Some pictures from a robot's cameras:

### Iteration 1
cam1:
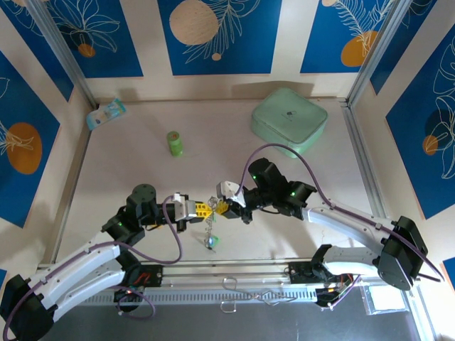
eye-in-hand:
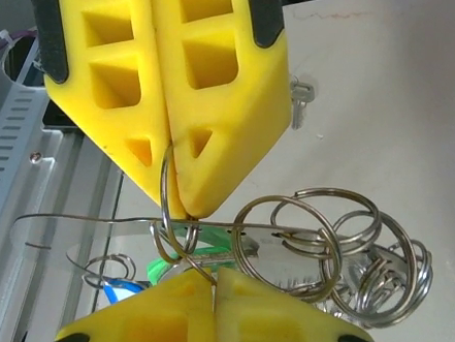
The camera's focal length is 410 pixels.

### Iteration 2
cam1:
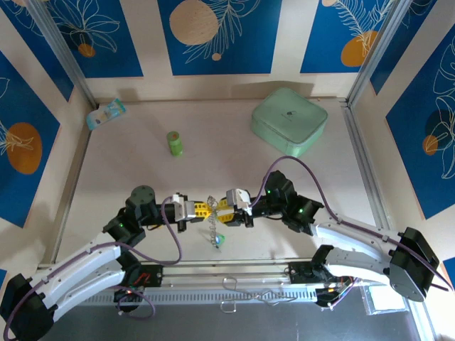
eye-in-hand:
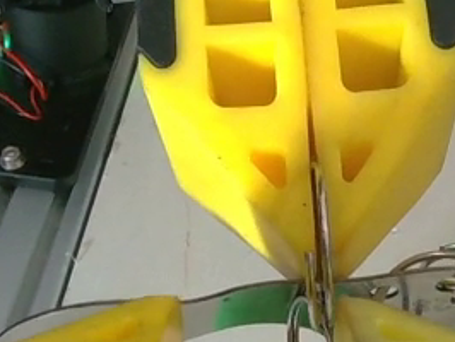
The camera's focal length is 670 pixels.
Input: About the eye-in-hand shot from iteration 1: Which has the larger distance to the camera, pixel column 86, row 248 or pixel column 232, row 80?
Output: Pixel column 86, row 248.
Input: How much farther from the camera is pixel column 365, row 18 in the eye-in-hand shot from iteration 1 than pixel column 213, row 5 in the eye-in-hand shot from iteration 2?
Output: 324 mm.
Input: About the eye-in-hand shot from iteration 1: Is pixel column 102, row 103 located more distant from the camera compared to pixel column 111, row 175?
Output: No.
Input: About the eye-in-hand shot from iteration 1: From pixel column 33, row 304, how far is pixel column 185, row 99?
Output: 261 mm.
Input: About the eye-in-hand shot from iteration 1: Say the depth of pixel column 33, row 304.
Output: 280 mm.
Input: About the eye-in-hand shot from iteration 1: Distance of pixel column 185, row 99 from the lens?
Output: 78 mm.
